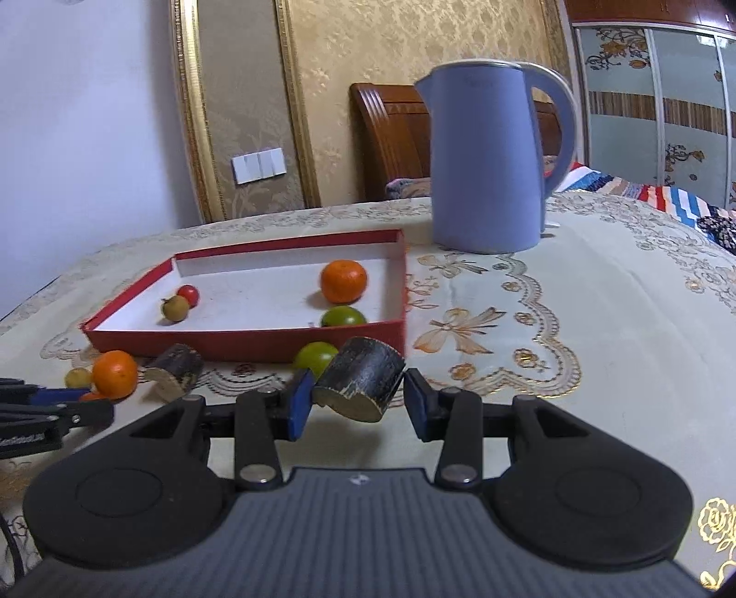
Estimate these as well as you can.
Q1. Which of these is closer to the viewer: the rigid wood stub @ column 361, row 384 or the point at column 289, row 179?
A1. The nearer one is the rigid wood stub @ column 361, row 384.

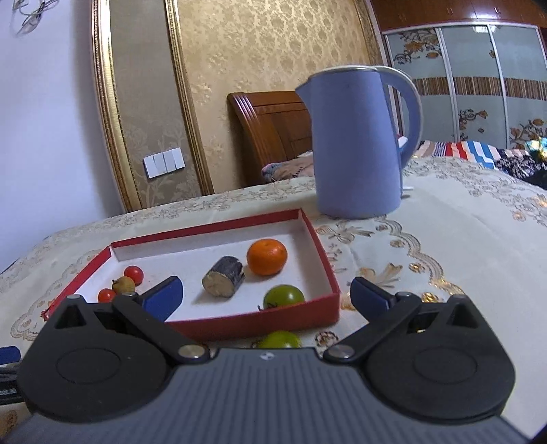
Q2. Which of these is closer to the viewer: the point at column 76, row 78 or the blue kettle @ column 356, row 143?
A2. The nearer one is the blue kettle @ column 356, row 143.

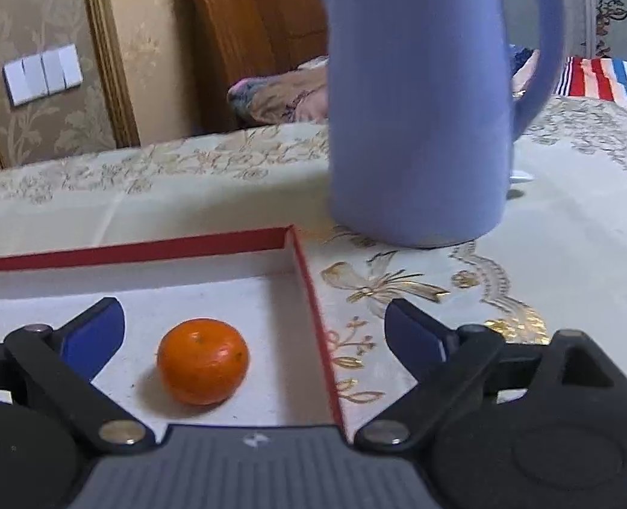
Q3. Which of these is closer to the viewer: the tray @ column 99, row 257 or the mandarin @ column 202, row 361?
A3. The nearer one is the mandarin.

